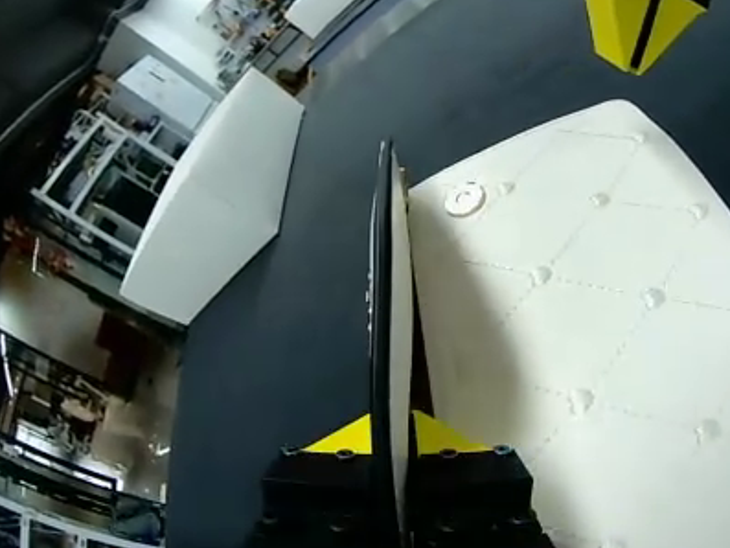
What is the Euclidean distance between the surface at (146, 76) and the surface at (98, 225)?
Close to 249.1 cm.
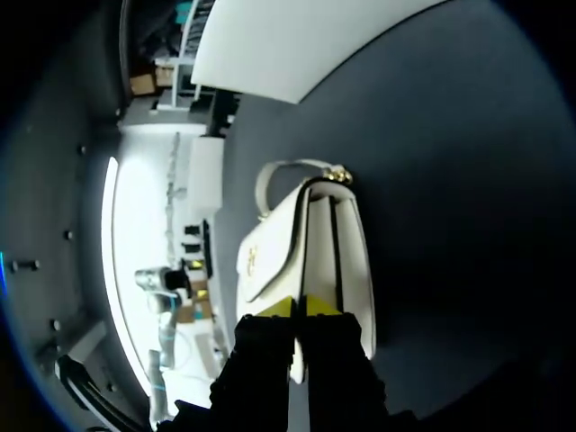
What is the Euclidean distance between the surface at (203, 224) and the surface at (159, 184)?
Close to 146.3 cm.
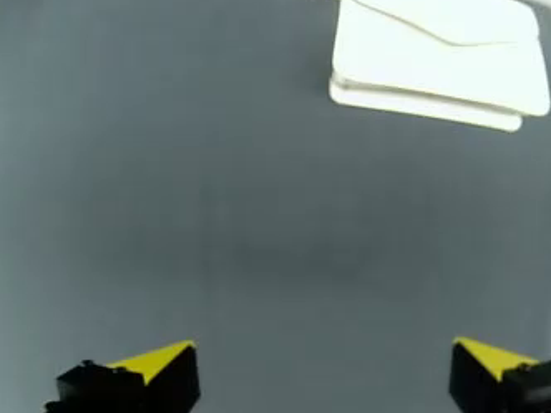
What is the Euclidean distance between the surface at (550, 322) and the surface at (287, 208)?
Close to 31.1 cm.
